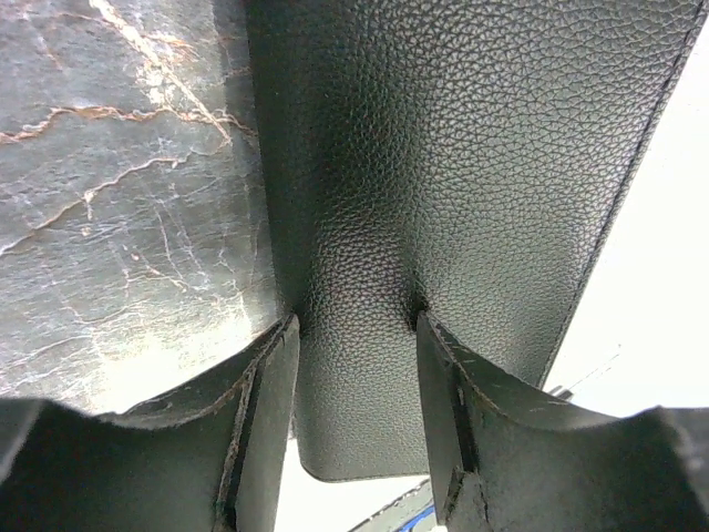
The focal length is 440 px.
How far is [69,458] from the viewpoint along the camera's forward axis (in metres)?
0.037

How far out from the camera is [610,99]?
0.122m

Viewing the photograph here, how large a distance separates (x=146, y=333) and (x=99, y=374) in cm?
1.8

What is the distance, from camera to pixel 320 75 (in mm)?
106

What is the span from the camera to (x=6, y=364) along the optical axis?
0.115 m

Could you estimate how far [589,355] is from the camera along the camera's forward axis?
1.963 feet

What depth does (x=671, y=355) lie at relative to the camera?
2.257ft

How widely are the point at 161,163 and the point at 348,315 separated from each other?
7.4 cm

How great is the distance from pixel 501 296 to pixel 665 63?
3.32 inches

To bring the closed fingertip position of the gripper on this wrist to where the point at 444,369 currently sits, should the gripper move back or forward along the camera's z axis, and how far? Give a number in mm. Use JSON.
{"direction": "back", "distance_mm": 53}

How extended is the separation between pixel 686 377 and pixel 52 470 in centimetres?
85.8

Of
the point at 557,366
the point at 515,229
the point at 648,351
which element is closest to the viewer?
the point at 515,229

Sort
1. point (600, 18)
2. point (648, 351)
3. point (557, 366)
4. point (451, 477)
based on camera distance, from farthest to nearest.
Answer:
1. point (648, 351)
2. point (557, 366)
3. point (600, 18)
4. point (451, 477)

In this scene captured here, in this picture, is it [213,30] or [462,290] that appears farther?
[462,290]

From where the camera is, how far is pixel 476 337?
0.167 m

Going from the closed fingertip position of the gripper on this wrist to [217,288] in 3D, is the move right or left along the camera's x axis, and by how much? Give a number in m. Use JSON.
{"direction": "left", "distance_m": 0.047}

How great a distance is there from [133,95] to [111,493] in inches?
3.67

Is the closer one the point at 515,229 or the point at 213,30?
the point at 213,30

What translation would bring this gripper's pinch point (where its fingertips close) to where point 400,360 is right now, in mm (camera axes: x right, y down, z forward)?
(17, 17, 17)

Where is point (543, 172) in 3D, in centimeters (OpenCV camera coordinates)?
(5.5, -2.9, 13.1)

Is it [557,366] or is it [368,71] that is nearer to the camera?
[368,71]

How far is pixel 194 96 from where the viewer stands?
0.370 ft

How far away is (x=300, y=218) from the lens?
0.423ft

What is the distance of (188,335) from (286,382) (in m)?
0.048

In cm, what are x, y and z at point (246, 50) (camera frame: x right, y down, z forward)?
(-3.1, -5.8, 11.5)

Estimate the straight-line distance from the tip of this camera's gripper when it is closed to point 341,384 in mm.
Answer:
33

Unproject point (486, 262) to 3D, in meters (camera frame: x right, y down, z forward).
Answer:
(0.042, -0.002, 0.147)
